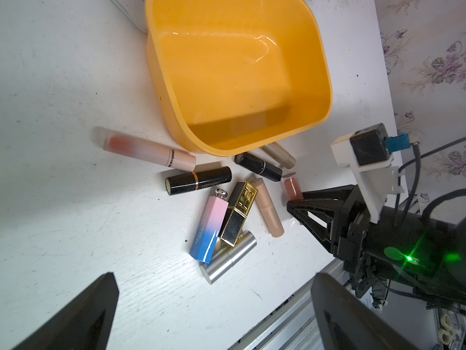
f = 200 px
Input: My hand camera: how far up or down to the pink gloss tube near (129, 146) from my aim, in cm? Round it.
Output: Up 2 centimetres
Input: Is the pink gloss tube near (129, 146) on the gripper's right or left side?
Output: Left
Input: Given the gripper's current pointing direction, how far ahead of the fingertips is the pale pink tube near (263, 201), in cm? Round it.
Output: 16 centimetres
